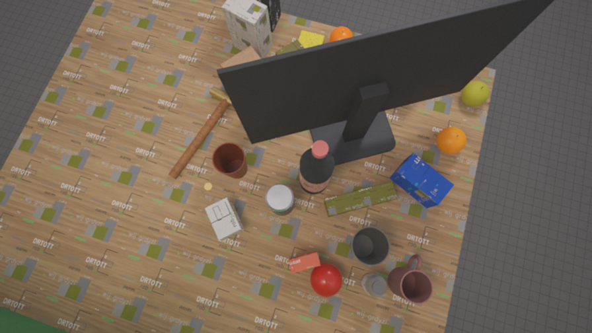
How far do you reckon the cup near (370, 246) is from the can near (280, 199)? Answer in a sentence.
Taking depth into account, the cup near (370, 246) and the can near (280, 199) are 27.5 centimeters apart.
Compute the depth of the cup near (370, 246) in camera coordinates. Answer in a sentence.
Relative to the camera, the cup near (370, 246) sits at a depth of 82.9 centimeters.
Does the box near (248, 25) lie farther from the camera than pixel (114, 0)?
no
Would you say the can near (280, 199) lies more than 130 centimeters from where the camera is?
no
